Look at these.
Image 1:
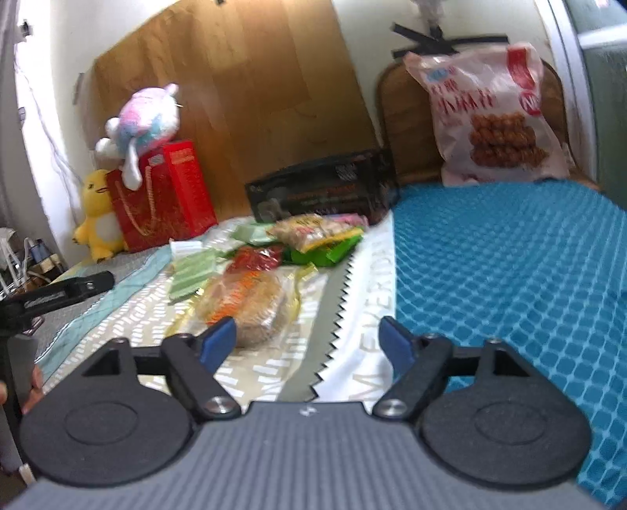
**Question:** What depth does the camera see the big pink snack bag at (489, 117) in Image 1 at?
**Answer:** 30.3 cm.

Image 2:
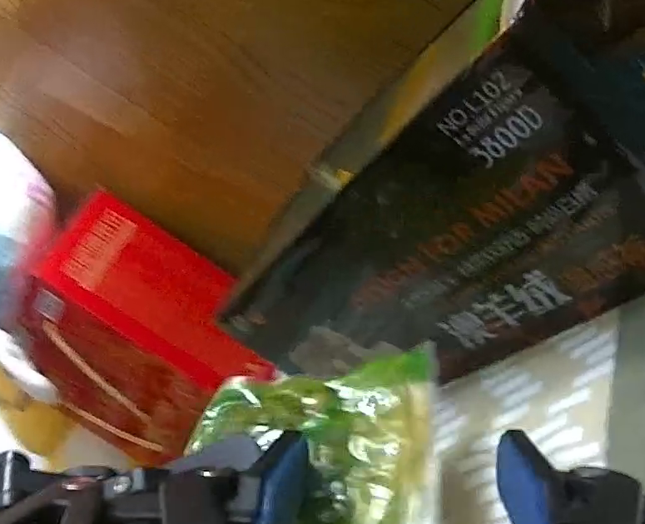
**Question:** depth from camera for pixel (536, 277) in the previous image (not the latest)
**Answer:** 14.7 cm.

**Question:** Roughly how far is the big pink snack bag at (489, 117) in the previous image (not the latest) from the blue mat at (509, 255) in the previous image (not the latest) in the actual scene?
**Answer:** 23.1 cm.

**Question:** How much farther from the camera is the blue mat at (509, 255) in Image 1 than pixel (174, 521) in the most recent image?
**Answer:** 11.1 cm.

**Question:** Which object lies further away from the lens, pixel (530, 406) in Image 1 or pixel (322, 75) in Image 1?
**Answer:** Pixel (322, 75) in Image 1.

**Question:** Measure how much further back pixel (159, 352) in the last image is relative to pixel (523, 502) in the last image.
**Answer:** 33.2 cm.

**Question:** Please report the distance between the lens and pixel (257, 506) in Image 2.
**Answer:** 8.9 cm.

